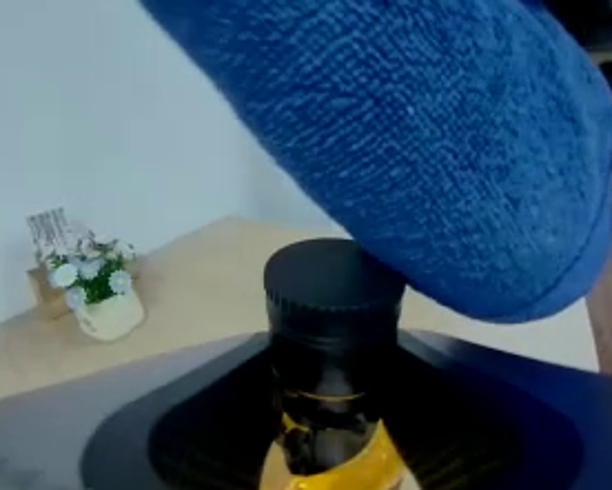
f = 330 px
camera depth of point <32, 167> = 0.60 m
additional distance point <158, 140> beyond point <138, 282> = 0.12 m
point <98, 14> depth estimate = 0.62 m
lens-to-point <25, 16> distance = 0.49 m
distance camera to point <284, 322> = 0.08 m
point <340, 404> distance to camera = 0.08 m
